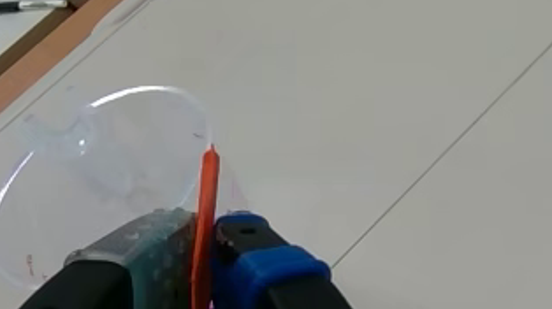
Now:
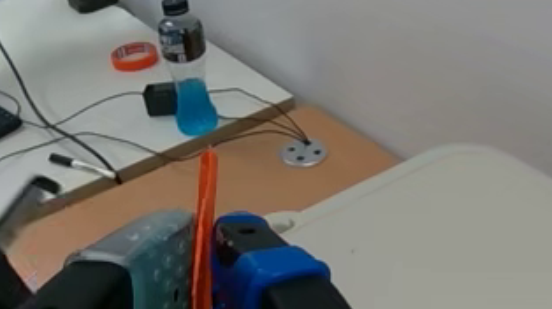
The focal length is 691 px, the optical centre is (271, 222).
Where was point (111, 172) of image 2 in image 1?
[62, 1]
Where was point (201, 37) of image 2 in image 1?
out of view
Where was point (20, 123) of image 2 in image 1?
out of view
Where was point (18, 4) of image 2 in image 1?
out of view
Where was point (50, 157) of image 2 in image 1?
out of view
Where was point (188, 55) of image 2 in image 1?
out of view
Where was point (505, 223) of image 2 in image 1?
out of view
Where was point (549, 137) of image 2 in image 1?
out of view
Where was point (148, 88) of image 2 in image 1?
out of view
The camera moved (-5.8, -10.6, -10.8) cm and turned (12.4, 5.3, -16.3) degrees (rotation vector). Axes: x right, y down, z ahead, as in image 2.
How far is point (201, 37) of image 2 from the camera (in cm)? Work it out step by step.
Same point in image 1: out of view, so can't triangulate
Depth by eye ≈ 105.9 cm
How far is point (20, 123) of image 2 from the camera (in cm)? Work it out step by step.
Same point in image 1: out of view, so can't triangulate
Depth by eye ≈ 122.8 cm
